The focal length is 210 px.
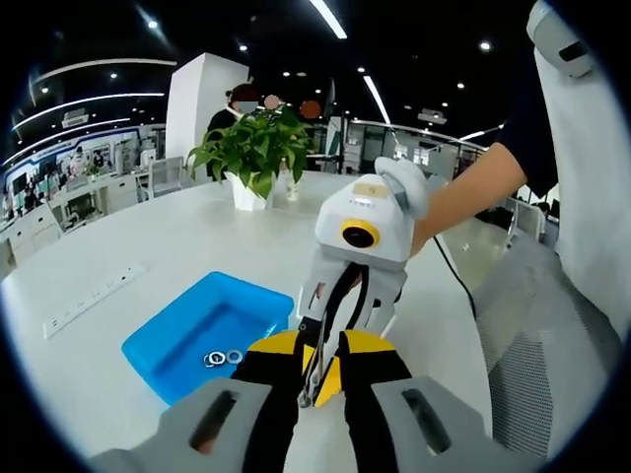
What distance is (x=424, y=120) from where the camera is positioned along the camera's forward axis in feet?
14.672

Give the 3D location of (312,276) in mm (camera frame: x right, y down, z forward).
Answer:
(-6, 34, 181)

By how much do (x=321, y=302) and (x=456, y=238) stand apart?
11.465 feet

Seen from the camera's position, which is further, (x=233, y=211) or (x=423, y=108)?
(x=423, y=108)

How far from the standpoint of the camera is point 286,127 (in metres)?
0.550

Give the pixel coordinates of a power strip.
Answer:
[93,296]

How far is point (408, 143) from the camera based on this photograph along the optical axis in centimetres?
487.0

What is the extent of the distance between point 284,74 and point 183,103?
83.32 inches

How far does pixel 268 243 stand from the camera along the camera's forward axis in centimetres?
44.7

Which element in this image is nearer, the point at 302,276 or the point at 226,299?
the point at 226,299

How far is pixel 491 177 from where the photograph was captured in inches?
7.23

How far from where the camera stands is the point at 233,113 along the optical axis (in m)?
1.215

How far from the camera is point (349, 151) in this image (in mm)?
5474

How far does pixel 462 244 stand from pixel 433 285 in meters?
3.018

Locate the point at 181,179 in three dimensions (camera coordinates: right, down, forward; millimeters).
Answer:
(-1708, -717, 2107)

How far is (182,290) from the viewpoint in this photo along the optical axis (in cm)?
27.1

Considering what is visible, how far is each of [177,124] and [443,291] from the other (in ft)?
12.213

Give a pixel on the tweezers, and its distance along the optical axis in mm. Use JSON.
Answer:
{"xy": [313, 374], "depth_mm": 135}

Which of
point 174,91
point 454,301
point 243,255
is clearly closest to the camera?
point 454,301
